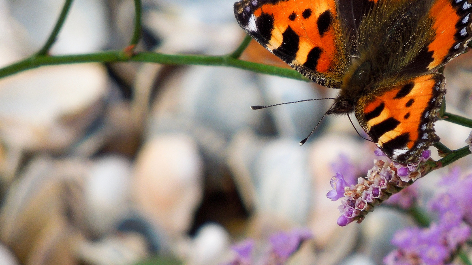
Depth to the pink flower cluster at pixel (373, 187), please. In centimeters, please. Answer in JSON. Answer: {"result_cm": 16.6}
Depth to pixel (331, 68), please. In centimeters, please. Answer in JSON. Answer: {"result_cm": 21.6}
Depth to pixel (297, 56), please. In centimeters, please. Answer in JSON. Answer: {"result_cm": 20.4}
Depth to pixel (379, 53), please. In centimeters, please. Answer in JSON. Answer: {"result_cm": 21.3}
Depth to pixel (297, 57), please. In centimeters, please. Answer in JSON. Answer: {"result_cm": 20.4}
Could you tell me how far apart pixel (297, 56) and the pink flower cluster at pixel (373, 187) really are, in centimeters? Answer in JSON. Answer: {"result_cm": 4.9}
